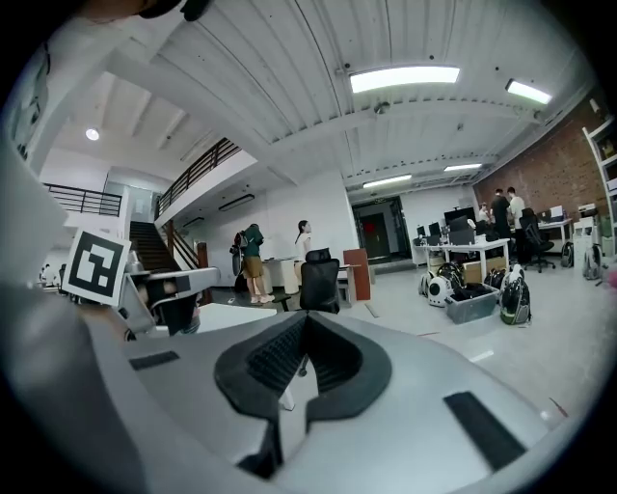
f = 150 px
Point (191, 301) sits 6.6 inches from the camera.
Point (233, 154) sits 92.7 inches from the camera.
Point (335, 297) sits 56.2 inches from the camera.
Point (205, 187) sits 103.4 inches from the camera.
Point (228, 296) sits 123.2 inches from the camera.
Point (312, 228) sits 124.6 inches from the camera.
